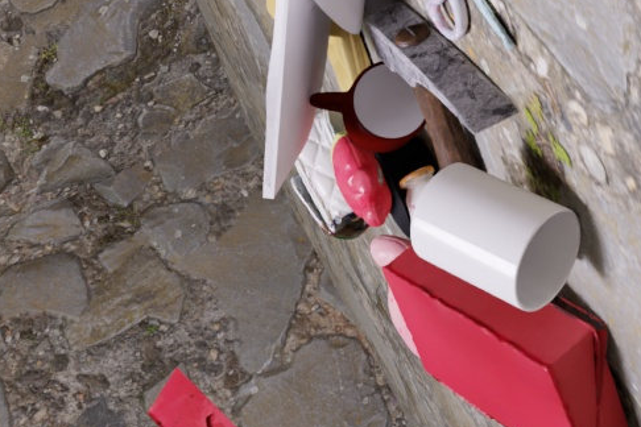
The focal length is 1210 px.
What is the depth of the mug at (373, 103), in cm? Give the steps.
Endpoints: (318, 92), (389, 152)
True size ≈ 8.3 cm
Apparent size = √((389 − 318)² + (152 − 92)²) = 93 px
Depth = focal length × true size ÷ apparent size = 1210 × 8.3 ÷ 93 = 108.0 cm
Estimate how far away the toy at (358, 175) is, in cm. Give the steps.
Endpoints: (340, 136), (379, 227)
True size ≈ 9.5 cm
Apparent size = √((379 − 340)² + (227 − 136)²) = 99 px
Depth = focal length × true size ÷ apparent size = 1210 × 9.5 ÷ 99 = 116.1 cm
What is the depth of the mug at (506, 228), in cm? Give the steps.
Endpoints: (410, 196), (570, 273)
True size ≈ 12.4 cm
Apparent size = √((570 − 410)² + (273 − 196)²) = 178 px
Depth = focal length × true size ÷ apparent size = 1210 × 12.4 ÷ 178 = 84.3 cm
